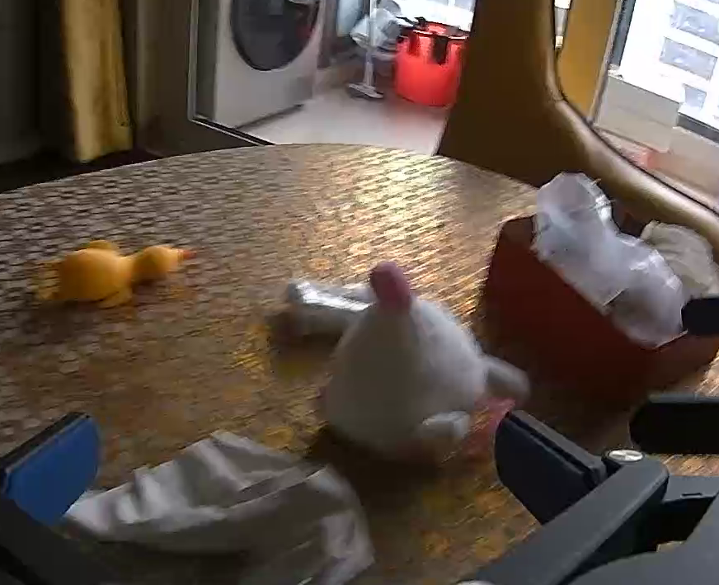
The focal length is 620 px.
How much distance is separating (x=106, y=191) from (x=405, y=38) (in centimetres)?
216.7

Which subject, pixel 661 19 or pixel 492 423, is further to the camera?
pixel 661 19

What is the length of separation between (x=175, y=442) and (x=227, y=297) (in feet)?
0.49

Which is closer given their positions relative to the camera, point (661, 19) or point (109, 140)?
point (109, 140)

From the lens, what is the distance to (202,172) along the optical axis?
25.09 inches

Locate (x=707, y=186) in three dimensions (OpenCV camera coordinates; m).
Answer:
(1.495, -0.432, 2.303)

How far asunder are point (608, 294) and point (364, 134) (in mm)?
1871

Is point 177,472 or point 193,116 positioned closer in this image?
point 177,472

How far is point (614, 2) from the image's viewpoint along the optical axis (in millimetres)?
997

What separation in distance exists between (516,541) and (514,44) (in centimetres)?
81.5

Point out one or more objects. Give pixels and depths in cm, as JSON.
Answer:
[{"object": "crumpled bag", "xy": [222, 505], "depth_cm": 31.2}]

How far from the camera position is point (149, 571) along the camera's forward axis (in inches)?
11.02

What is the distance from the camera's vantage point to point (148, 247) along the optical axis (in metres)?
0.46

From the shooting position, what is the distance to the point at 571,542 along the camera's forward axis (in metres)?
0.07

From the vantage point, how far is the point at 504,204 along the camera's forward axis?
686mm

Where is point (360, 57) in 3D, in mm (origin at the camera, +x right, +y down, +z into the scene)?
(19, -1042, 2604)

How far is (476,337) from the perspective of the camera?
18.91 inches

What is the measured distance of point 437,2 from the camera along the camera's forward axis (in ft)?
8.74
